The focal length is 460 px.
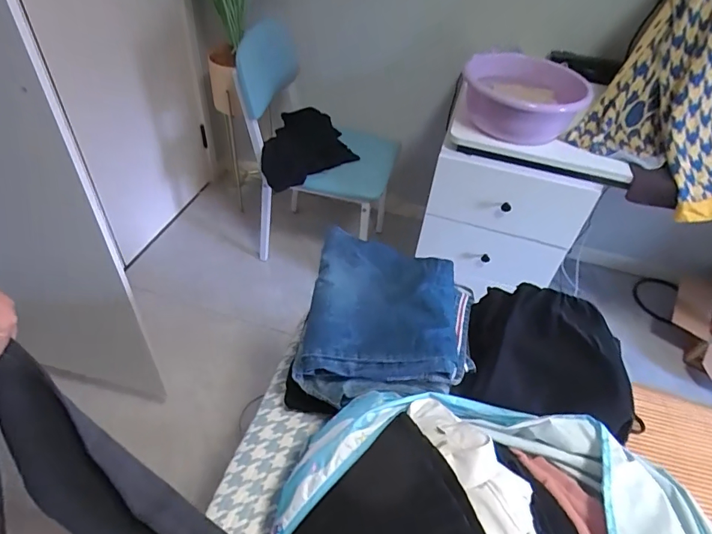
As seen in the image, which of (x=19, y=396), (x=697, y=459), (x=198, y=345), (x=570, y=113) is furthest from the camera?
(x=198, y=345)

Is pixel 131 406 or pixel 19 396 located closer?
pixel 19 396

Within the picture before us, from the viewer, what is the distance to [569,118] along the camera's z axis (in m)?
1.03

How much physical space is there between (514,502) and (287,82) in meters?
1.17

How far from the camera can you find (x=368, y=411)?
665 mm

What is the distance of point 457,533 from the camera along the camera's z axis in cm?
52.8

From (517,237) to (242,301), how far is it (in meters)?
1.08

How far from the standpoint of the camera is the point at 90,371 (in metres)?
1.29

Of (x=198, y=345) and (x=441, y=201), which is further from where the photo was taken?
(x=198, y=345)

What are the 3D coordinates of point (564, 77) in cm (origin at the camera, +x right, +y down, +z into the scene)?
(54.7, -49.8, 119.8)

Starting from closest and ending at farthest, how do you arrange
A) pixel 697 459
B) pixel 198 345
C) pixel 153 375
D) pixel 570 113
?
pixel 697 459 → pixel 570 113 → pixel 153 375 → pixel 198 345

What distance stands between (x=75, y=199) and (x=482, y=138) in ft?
2.84

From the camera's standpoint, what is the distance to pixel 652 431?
85.5 cm

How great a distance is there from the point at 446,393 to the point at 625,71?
3.310 ft

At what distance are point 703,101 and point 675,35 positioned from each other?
0.17 metres

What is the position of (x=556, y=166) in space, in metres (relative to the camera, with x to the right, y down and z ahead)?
(0.477, -0.240, 1.086)

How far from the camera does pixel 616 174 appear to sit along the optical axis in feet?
3.44

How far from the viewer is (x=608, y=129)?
1.14m

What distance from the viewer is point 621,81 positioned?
46.01 inches

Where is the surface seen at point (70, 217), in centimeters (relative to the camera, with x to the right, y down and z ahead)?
(-54.2, -9.4, 86.5)

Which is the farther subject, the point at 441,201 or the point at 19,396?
the point at 441,201

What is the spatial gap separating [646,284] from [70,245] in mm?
1897

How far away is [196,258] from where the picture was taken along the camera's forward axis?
1769 millimetres
